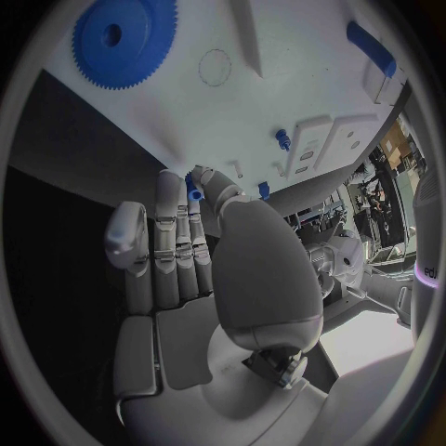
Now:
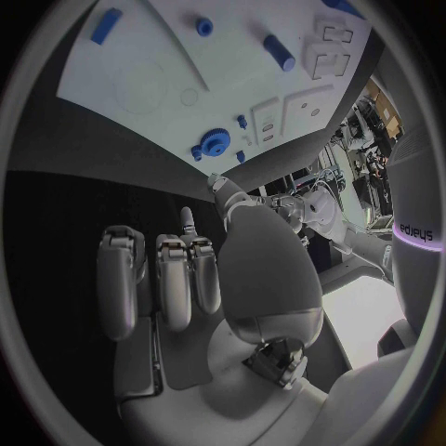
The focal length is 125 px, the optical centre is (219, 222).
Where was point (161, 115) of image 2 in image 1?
[158, 93]
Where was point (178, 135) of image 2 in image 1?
[185, 141]
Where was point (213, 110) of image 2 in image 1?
[249, 108]
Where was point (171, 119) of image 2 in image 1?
[176, 106]
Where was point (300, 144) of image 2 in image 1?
[324, 180]
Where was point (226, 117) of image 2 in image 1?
[263, 128]
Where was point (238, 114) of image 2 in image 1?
[279, 128]
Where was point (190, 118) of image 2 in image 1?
[209, 112]
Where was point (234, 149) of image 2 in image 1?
[258, 178]
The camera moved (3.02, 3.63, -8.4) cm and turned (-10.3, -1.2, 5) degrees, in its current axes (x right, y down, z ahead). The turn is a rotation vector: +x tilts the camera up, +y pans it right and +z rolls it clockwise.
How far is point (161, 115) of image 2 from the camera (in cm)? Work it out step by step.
In image 1: (158, 93)
Lens distortion: too large to triangulate
Depth ≈ 13.6 cm
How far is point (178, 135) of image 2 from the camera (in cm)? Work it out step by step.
In image 1: (185, 141)
Lens distortion: too large to triangulate
Depth ≈ 18.3 cm
